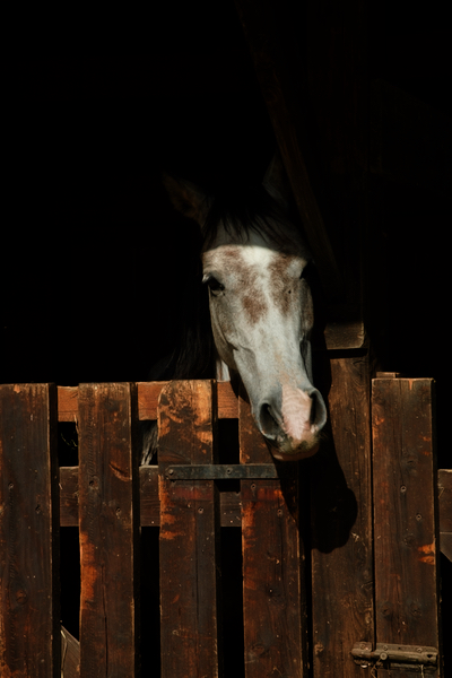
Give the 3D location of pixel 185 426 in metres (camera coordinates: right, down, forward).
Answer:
(-0.13, 0.28, 4.68)

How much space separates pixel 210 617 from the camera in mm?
4535

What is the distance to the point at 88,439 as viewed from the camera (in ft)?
15.5

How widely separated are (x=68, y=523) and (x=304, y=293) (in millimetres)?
1157

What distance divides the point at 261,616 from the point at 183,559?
298mm

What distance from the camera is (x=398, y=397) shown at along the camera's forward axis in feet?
14.7

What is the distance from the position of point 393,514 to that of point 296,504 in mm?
316

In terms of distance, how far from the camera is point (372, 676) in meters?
4.45

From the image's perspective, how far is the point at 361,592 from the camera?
4.54 metres

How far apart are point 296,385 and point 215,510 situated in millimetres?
503

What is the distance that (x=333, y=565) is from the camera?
4641mm

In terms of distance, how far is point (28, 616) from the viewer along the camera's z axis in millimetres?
4762

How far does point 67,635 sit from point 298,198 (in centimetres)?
174

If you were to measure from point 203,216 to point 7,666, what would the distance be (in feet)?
7.17

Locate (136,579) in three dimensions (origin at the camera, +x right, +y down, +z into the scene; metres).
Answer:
(-0.28, 0.75, 4.65)

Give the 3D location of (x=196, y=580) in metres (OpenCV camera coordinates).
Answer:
(-0.09, 0.74, 4.58)

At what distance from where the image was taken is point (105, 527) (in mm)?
4668

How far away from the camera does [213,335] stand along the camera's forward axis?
6.26 m
